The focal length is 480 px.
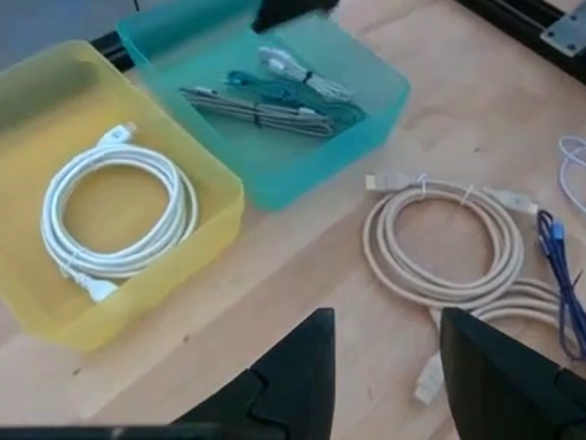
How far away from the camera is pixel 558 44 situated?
564 millimetres

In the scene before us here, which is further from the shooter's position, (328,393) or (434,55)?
(434,55)

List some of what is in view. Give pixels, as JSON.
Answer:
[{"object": "short teal cable", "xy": [301, 97]}]

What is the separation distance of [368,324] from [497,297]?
123 millimetres

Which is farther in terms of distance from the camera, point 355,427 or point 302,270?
point 302,270

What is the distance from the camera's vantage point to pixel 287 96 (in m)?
0.524

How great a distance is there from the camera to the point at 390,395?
1.195 feet

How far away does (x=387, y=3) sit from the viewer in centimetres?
63.2

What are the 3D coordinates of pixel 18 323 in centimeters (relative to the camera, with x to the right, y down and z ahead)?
(-21.8, 8.3, 39.9)

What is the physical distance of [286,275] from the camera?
0.421 metres

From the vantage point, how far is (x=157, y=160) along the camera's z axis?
46.3 cm

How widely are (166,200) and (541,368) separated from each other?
42.0 centimetres

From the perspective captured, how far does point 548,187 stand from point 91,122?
1.567 ft

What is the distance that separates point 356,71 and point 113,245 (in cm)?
30.9

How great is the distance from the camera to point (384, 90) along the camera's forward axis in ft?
1.663

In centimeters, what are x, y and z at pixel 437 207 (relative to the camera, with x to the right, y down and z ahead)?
(14.4, -1.2, 46.0)

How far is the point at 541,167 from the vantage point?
1.595 feet

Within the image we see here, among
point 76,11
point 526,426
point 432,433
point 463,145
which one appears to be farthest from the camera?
point 76,11
